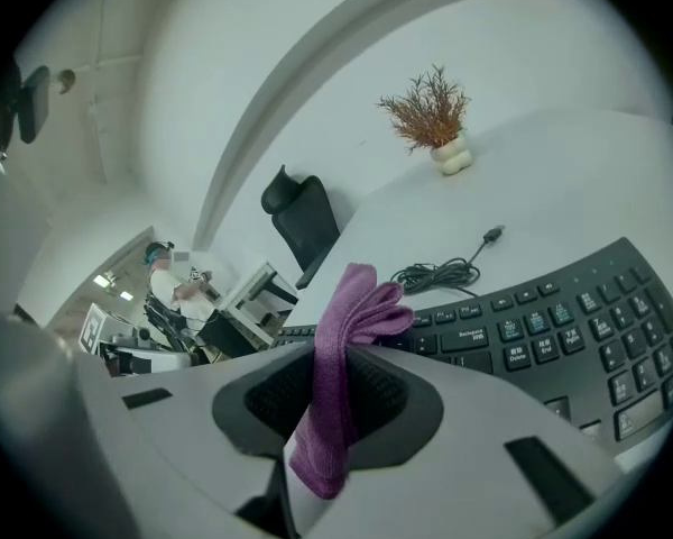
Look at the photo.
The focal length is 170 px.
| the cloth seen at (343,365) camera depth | 9.7 centimetres |
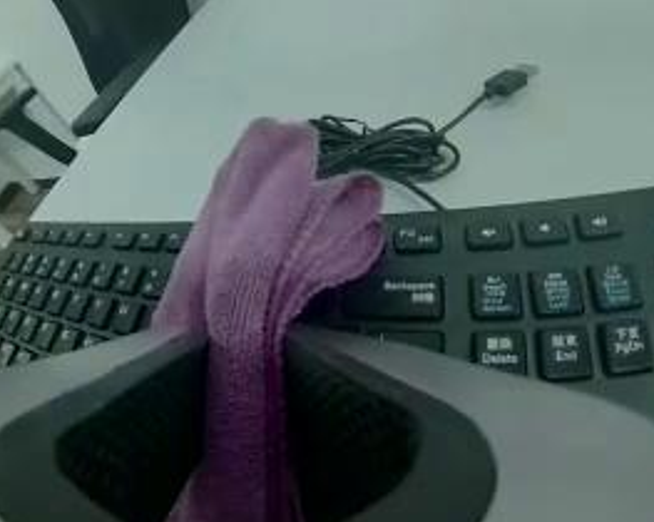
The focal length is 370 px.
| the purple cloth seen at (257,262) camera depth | 10.7 centimetres |
